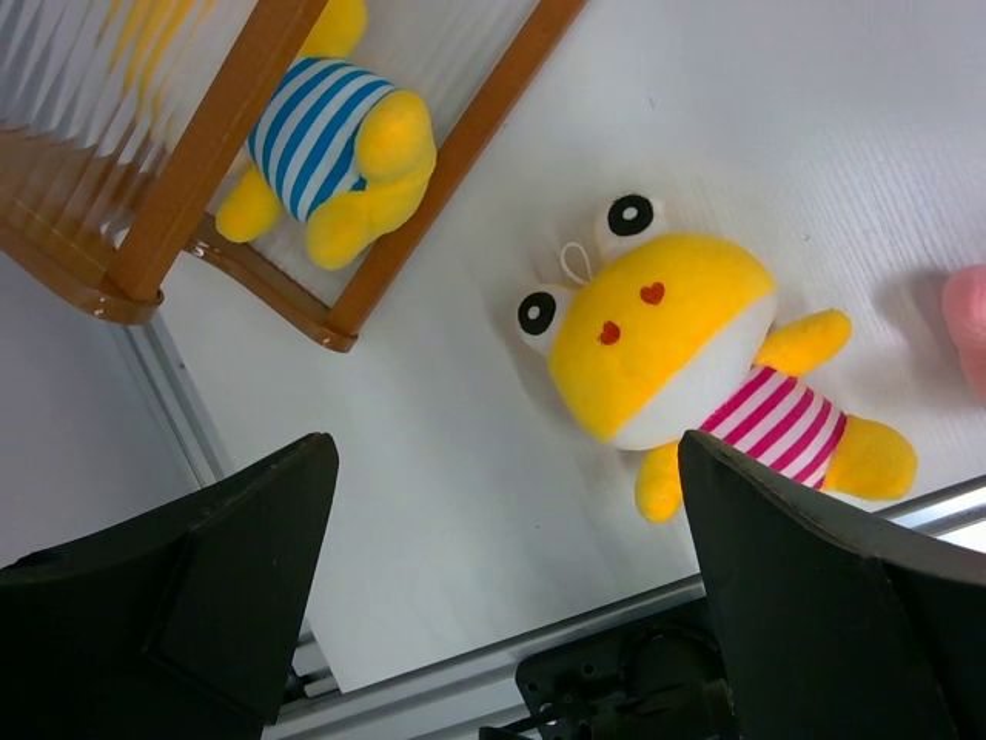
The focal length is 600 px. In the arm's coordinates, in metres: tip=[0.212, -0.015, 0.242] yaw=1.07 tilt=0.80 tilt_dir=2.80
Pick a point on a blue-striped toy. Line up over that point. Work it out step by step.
Blue-striped toy: at (341, 145)
Where the gripper would land: (563, 381)
Error right in the image ≈ -0.100 m
Error up in the image ≈ 0.115 m
Image right, in the arm's axes = (cos(yaw), sin(yaw)) = (cos(1.07), sin(1.07)) = (0.480, 0.877)
Image up, in the arm's axes = (-sin(yaw), cos(yaw)) = (-0.877, 0.480)
Move = error right × image right + error up × image up = -0.100 × (0.480, 0.877) + 0.115 × (-0.877, 0.480) = (-0.149, -0.033) m
Goal = tip + move = (0.212, -0.015) + (-0.149, -0.033) = (0.063, -0.048) m
Distance to move = √((-0.149)² + (-0.033)²) = 0.153 m
Lined up already (within 0.02 m)? 0.153 ≥ 0.02, so no
